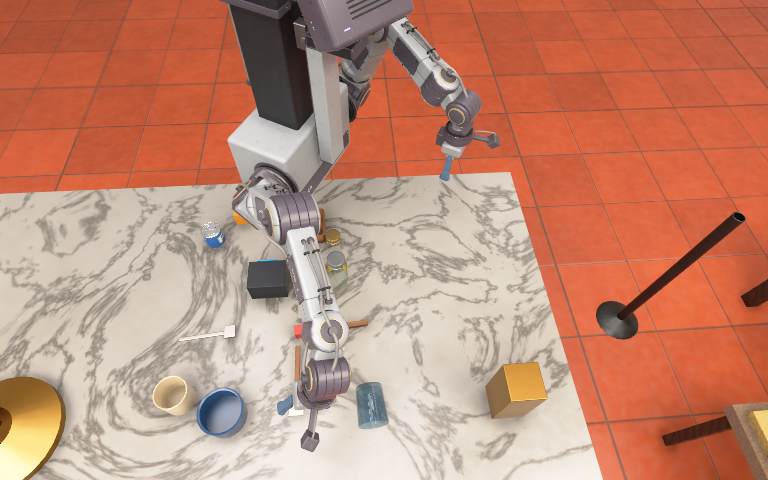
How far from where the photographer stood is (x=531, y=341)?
3.951 feet

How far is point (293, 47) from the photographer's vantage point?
883 millimetres

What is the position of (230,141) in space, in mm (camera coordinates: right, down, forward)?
(-345, -221, 1011)

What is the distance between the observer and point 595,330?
6.999 ft

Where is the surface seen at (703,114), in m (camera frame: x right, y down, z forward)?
(2.110, -0.829, 2.975)

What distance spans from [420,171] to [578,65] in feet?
5.120

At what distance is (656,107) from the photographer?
3000mm

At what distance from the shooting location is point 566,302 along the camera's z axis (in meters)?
2.208

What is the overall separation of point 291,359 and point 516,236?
75.4cm

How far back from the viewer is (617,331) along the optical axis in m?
2.115

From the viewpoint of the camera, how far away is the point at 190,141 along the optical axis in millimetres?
2717

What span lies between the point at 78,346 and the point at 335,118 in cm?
88.5

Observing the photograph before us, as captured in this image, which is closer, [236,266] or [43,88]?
[236,266]

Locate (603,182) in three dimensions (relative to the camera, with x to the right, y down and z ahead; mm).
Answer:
(1283, -336, 2632)

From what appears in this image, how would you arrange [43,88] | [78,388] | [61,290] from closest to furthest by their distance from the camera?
[78,388]
[61,290]
[43,88]

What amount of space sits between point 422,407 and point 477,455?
0.163m

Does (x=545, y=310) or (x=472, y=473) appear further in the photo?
(x=545, y=310)

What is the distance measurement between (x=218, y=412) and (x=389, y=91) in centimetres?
242.8

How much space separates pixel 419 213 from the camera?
1422 millimetres

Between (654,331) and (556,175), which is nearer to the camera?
(654,331)

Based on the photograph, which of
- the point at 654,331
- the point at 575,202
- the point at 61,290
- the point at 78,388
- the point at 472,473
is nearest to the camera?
the point at 472,473

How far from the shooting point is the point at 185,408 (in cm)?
106.0

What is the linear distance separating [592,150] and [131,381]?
2680 mm
